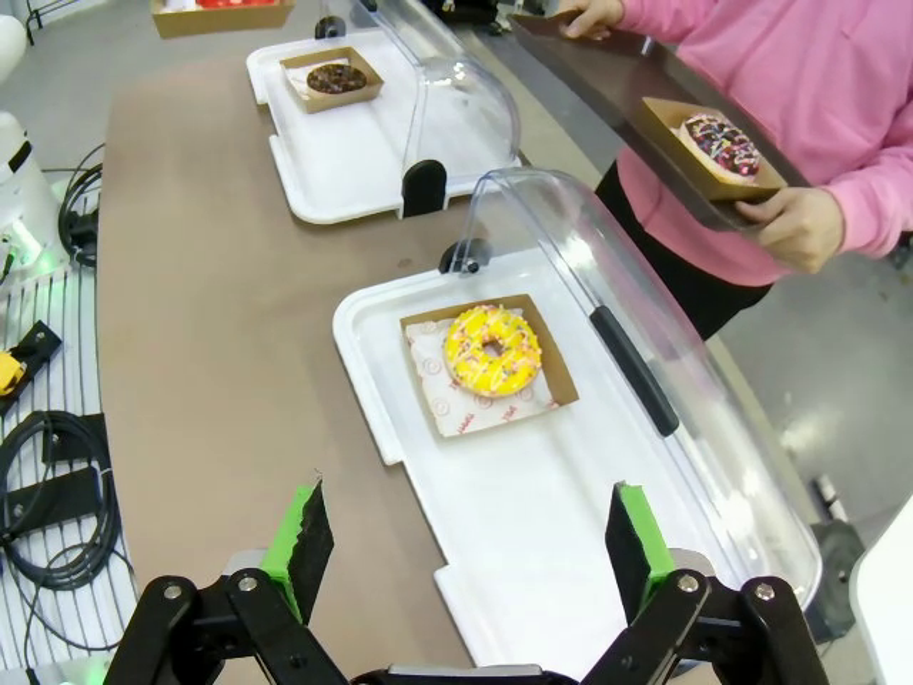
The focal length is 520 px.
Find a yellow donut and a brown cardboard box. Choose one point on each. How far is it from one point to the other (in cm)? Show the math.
Yellow donut: at (490, 374), depth ≈ 48.1 cm
Brown cardboard box: at (664, 114), depth ≈ 45.5 cm
Offset across the image ≈ 31.7 cm
Depth offset = 48.1 − 45.5 = 2.6 cm
Straight-line distance = √(offset across the image² + depth offset²) = √(31.7² + 2.6²) = 31.8 cm
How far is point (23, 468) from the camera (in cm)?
50.1
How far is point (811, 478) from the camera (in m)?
1.59
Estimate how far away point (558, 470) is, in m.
0.47
